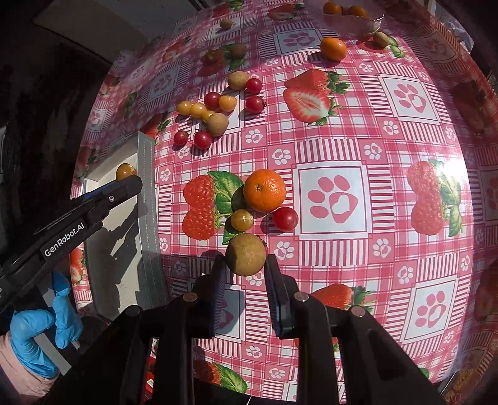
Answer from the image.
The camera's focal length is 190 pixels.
* **lens-to-larger cherry tomato at <211, 99> distance:** 21.0 centimeters.
* **grip width for the mandarin at <265, 186>:** 3.7 centimeters.
* **the mandarin at <265, 186> camera depth:** 16.0 centimeters.
